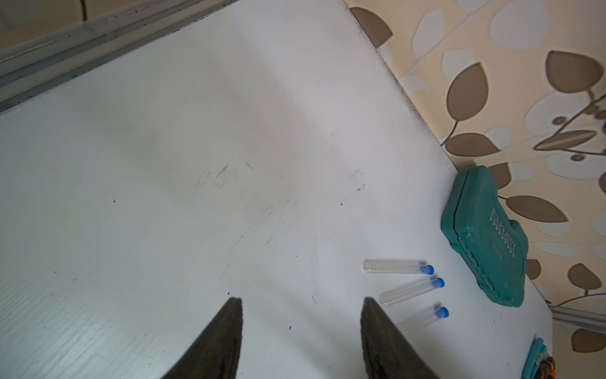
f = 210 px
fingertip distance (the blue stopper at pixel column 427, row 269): 37.7 cm
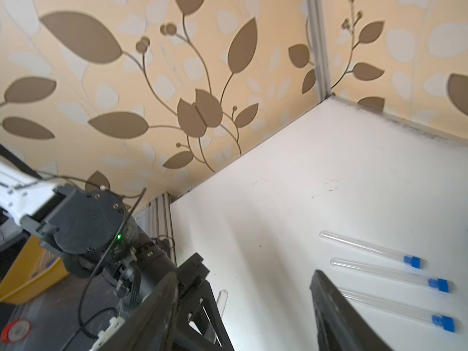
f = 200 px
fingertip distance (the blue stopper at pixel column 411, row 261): 37.4 cm
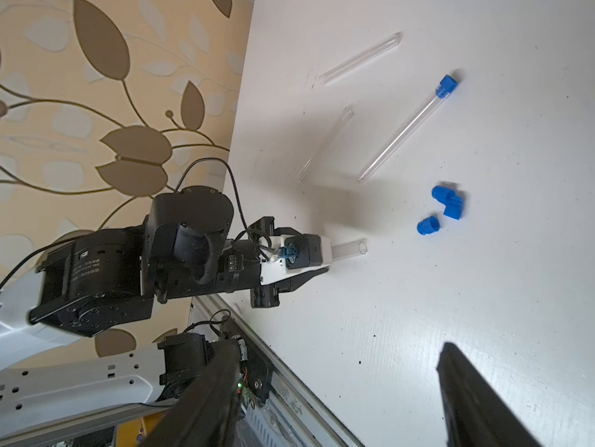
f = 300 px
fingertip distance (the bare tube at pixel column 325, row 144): 39.1 cm
